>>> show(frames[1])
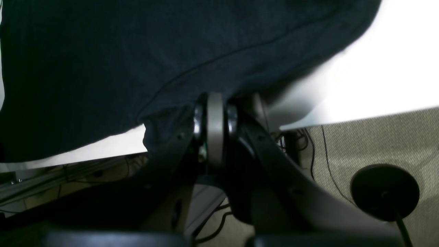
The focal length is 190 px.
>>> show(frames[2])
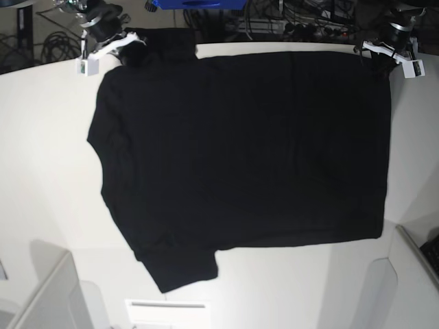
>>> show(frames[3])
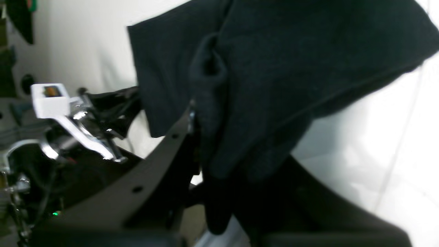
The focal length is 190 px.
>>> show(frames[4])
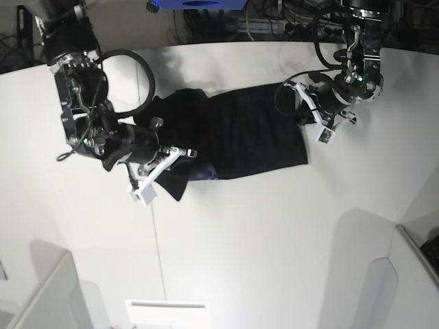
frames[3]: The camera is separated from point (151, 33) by 255 millimetres.
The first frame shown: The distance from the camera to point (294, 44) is 112 millimetres.
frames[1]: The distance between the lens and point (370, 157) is 657 millimetres.
